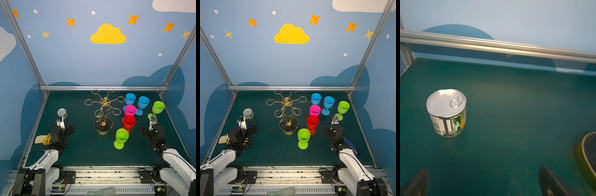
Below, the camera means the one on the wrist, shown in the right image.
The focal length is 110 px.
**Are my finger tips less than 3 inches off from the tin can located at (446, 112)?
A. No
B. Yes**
A

